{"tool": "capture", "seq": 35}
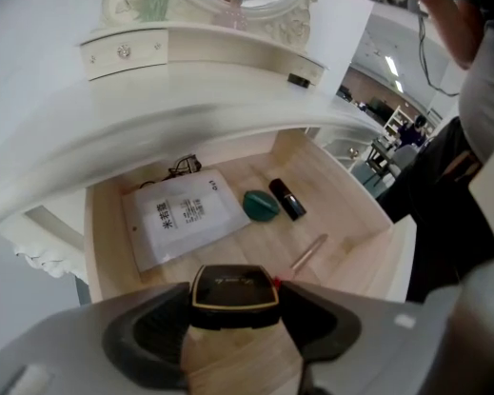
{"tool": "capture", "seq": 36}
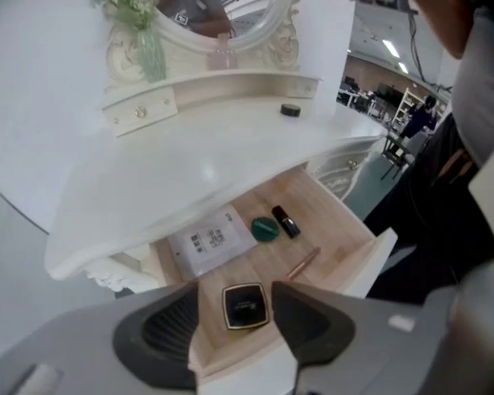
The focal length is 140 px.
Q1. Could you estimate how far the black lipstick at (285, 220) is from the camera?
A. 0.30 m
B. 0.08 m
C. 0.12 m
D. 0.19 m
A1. A.

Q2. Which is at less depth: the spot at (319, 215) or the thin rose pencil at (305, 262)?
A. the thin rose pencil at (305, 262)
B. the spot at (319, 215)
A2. A.

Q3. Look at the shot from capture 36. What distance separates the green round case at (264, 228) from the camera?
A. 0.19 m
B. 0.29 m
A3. B.

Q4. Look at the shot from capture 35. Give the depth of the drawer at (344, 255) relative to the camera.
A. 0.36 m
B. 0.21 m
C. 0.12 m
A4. B.

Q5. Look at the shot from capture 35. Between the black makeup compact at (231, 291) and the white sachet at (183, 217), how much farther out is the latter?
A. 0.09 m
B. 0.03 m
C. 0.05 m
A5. A.

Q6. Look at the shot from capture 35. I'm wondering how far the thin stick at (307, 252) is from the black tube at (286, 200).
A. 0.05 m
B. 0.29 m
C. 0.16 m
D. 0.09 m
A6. D.

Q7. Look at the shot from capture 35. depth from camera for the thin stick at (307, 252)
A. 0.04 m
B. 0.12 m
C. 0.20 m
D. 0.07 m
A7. C.

